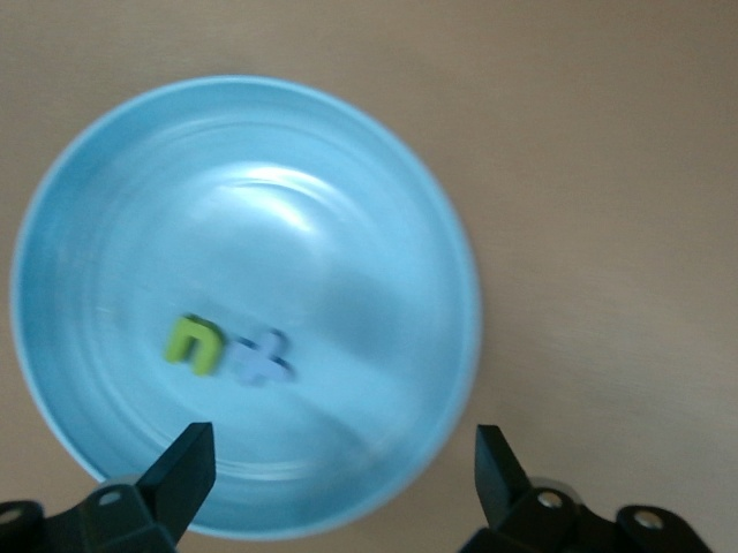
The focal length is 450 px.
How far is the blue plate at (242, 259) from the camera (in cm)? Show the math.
Actual size ≈ 20.0 cm
Opposite edges: (36, 193), (457, 415)
Size in pixels = √((457 − 36)² + (415 − 193)²) = 476 px
Distance = focal length × actual size ÷ size in pixels = 450 × 20.0 ÷ 476 = 18.9 cm
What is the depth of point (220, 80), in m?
0.178
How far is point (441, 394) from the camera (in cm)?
19.3
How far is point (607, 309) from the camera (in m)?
0.208
